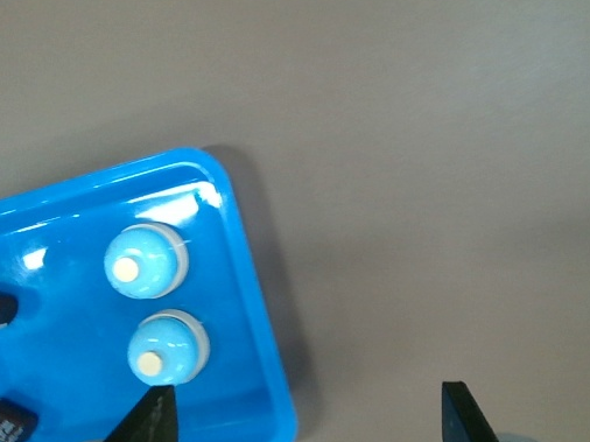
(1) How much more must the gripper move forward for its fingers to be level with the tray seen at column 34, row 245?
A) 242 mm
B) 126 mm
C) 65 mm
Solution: A
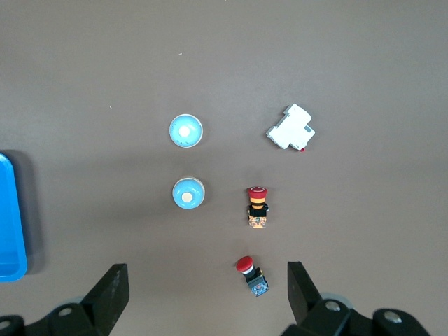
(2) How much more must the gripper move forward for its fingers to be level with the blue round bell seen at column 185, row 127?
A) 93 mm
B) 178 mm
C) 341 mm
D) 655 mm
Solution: C
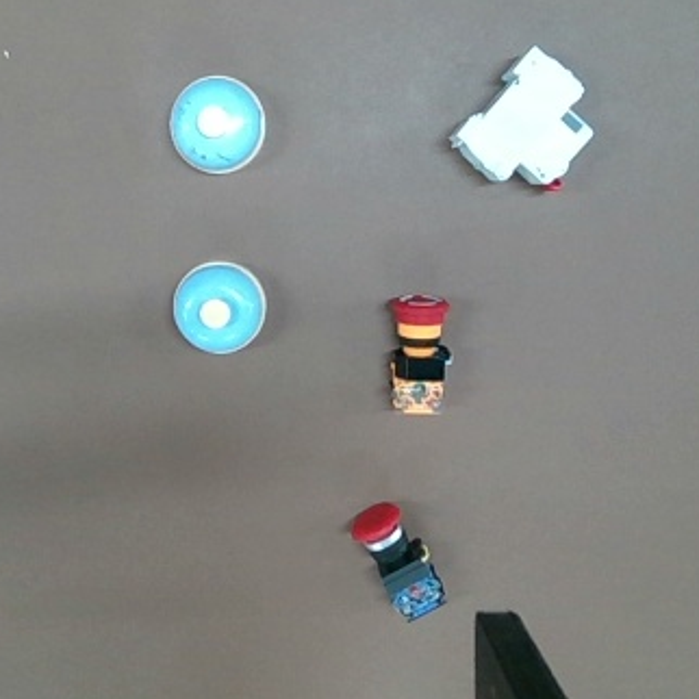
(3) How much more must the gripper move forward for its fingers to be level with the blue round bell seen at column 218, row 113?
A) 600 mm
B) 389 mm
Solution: B
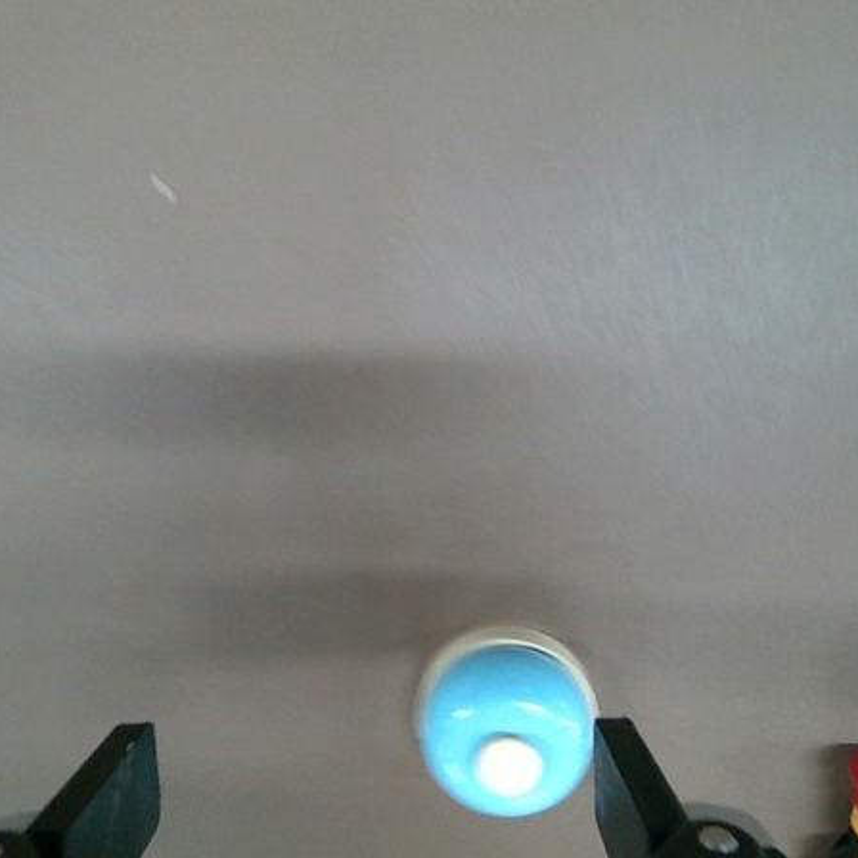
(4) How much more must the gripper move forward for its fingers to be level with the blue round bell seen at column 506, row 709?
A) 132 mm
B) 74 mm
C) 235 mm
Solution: B
